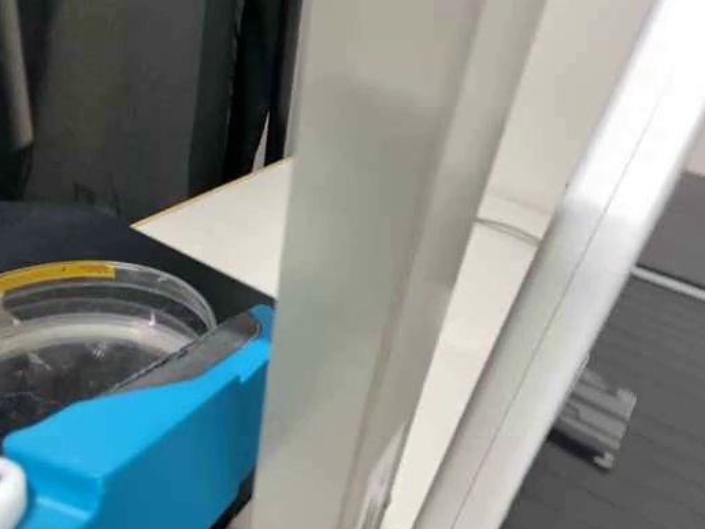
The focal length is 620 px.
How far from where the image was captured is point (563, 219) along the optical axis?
0.462 feet

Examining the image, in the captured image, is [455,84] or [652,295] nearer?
[455,84]

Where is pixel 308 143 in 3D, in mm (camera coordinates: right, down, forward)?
(-6, -18, 90)

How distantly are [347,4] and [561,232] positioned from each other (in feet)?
0.270

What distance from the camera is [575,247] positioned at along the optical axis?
13.9cm

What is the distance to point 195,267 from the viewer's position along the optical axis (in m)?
0.269

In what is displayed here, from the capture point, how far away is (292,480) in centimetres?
12.5

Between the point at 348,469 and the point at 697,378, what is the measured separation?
0.252 metres

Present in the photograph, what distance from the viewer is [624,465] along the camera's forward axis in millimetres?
244

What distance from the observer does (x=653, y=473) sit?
9.60 inches

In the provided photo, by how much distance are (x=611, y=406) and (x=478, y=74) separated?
0.224 metres

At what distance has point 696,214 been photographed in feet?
1.622

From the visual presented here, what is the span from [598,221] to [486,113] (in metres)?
0.054

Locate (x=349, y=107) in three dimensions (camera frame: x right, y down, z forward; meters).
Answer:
(0.000, -0.022, 0.085)

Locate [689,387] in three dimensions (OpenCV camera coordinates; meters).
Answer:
(0.158, 0.057, 0.299)

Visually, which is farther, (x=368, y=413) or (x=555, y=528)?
(x=555, y=528)

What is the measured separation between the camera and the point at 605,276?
13.7 centimetres

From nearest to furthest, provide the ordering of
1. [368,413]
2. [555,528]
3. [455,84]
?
[455,84], [368,413], [555,528]

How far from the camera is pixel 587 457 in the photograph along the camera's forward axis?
0.799ft

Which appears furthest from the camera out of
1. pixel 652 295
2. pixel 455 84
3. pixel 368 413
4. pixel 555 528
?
pixel 652 295

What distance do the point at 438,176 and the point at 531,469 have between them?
17.8 centimetres

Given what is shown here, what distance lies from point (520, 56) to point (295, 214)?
4.5cm

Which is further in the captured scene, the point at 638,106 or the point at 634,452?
the point at 634,452
